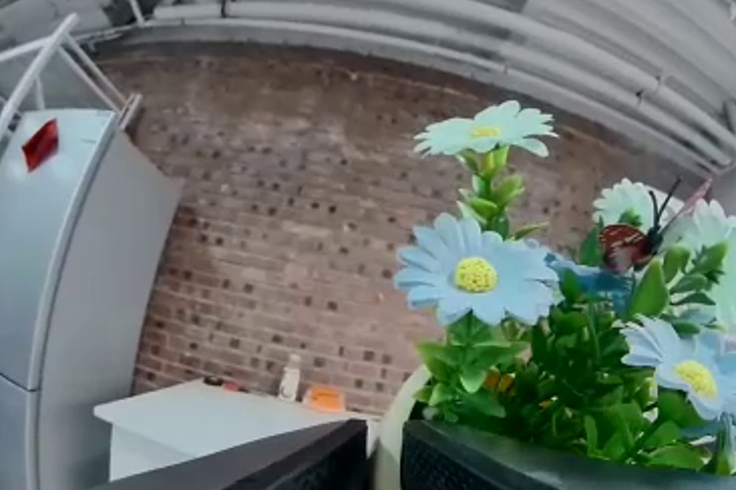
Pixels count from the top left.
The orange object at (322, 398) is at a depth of 42.3 in.
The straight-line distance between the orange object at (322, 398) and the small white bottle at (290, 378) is 5.5 in.
